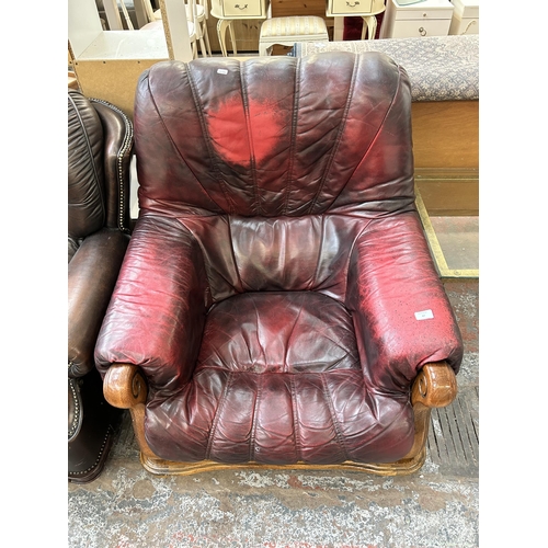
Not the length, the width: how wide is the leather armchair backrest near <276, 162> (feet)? Approximately 2.5 ft
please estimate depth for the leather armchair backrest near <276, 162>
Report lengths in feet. Approximately 6.2 ft
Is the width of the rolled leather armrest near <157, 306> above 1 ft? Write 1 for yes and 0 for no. 0
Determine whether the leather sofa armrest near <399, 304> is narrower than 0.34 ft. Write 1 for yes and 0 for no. 0
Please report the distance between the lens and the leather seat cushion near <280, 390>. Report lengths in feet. Approximately 5.7 ft
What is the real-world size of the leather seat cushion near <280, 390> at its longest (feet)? Approximately 2.1 ft
